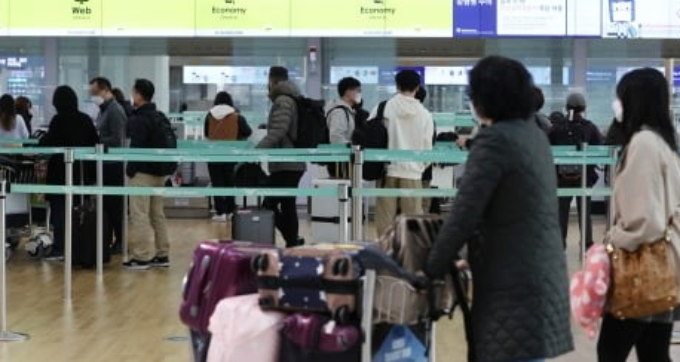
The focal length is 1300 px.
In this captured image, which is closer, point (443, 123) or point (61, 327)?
point (61, 327)

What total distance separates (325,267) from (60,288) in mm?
6281

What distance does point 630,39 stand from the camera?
15.4 m

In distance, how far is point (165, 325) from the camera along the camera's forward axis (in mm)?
8214

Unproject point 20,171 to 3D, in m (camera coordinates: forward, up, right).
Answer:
(11.48, 0.09, -2.84)

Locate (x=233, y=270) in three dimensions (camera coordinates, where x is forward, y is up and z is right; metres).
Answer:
(4.28, -0.30, -0.35)

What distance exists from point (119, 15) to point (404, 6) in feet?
10.8

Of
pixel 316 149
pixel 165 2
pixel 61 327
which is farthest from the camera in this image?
pixel 165 2

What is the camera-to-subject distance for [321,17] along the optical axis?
48.7 ft

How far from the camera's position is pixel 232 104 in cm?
1500

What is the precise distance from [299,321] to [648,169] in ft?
4.81

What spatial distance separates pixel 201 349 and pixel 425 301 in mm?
836

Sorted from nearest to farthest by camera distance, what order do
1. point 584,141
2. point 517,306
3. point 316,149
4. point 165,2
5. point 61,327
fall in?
point 517,306, point 61,327, point 316,149, point 584,141, point 165,2

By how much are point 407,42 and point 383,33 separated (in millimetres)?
526

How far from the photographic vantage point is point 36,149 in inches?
435

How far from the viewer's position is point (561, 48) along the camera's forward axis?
1563 cm

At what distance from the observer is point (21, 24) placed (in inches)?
592

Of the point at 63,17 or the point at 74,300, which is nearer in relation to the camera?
the point at 74,300

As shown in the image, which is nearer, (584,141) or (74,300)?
(74,300)

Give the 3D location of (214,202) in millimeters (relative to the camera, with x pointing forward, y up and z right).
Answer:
(16184, -269, -1565)

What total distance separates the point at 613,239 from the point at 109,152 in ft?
20.9

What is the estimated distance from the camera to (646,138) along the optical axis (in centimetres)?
471

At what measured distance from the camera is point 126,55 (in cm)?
1573
